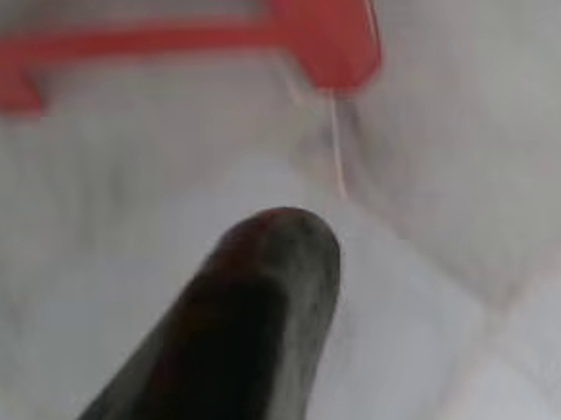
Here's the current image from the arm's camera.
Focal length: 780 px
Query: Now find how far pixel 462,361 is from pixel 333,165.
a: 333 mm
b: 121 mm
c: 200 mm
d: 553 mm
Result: c
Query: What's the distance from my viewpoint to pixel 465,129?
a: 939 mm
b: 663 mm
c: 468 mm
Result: b
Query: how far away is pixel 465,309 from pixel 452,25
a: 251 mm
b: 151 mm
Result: a
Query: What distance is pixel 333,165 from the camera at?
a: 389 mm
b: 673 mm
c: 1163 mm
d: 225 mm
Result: b
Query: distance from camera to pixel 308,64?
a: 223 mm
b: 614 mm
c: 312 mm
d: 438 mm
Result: b
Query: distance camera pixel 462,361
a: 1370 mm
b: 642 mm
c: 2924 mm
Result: b
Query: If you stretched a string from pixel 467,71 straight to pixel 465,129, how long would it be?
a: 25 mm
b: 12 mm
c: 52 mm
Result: c
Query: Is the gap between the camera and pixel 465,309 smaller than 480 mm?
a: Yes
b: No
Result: b
